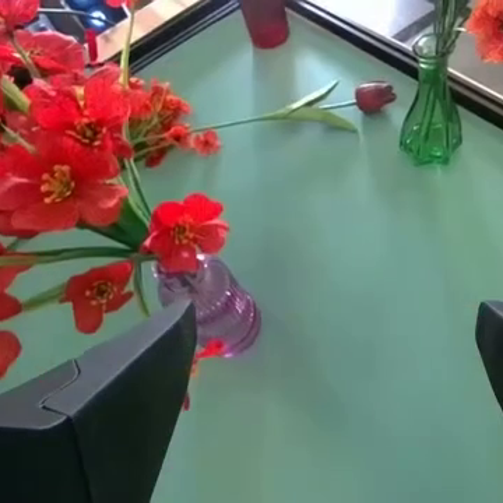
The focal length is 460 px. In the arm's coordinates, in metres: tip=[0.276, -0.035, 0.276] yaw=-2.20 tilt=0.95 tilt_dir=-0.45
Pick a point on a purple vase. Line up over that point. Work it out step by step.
Purple vase: pixel (228, 313)
Going straight down, the gripper lands at: (410, 468)
Gap right in the picture ≈ -0.131 m
Gap up in the picture ≈ 0.114 m
Picture right, in the arm's axes = (cos(yaw), sin(yaw)) = (cos(-2.20), sin(-2.20)) = (-0.589, -0.808)
Picture up, in the arm's axes = (-sin(yaw), cos(yaw)) = (0.808, -0.589)
Move = gap right * picture right + gap up * picture up = -0.131 * (-0.589, -0.808) + 0.114 * (0.808, -0.589) = (0.169, 0.039) m
New position = tip + move = (0.276, -0.035) + (0.169, 0.039) = (0.445, 0.004) m
Length of the move = sqrt(0.169^2 + 0.039^2) = 0.173 m
Lined up before moving (within 0.02 m)? 0.173 >= 0.02, so no
